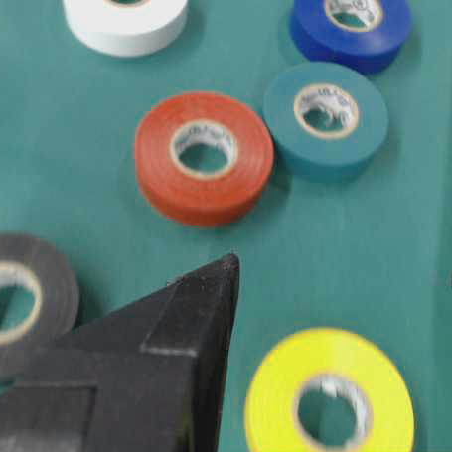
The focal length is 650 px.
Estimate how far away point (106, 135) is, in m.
0.365
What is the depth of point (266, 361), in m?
0.295
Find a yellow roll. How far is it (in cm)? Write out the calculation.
Pixel: (370, 362)
Edge pixels: (247, 391), (408, 391)
Apparent span = 408 - 247 = 161 px
True span ≈ 7.4 cm
Distance from the camera = focal length · true span / apparent span = 650 · 7.4 / 161 = 29.9 cm
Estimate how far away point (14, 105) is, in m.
0.367
